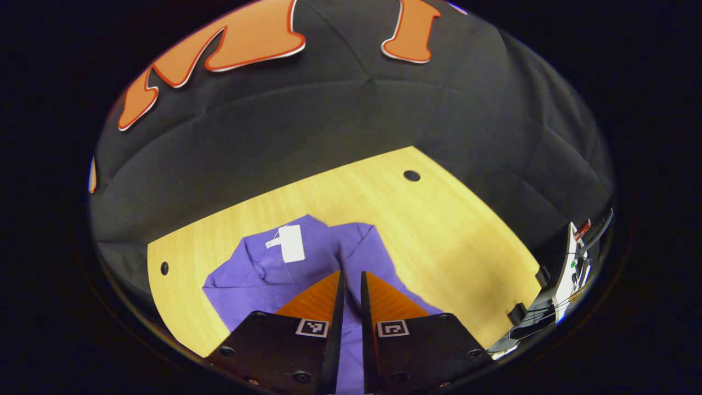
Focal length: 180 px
hey which is further back, the surface at (x=332, y=322) or the wooden desk seen at (x=449, y=241)
Answer: wooden desk seen at (x=449, y=241)
From this vantage point, how far off is the white tag seen at (x=291, y=243)? Answer in cm. Leave out the unit.
Answer: 39
For this photo, is the purple garment seen at (x=258, y=277) or the surface at (x=391, y=158) closer to the camera?
Answer: purple garment seen at (x=258, y=277)
What's the spatial distance between the wooden desk seen at (x=449, y=241) and the white tag seen at (x=291, y=243)? Answer in cm. Leave out the unit.
Answer: 39
Which has the lower depth value, the surface at (x=353, y=304) or the surface at (x=306, y=193)?
Answer: surface at (x=353, y=304)
Which one is closer to the lens, the surface at (x=227, y=219) or the surface at (x=350, y=106), in this image?
Answer: surface at (x=350, y=106)
how far is it the purple garment seen at (x=258, y=277) to the surface at (x=391, y=158)
Answer in cm. Leave out the unit.
Answer: 62
distance from the surface at (x=227, y=219) to the surface at (x=250, y=225)? Answer in cm. Leave out the unit.
Answer: 10
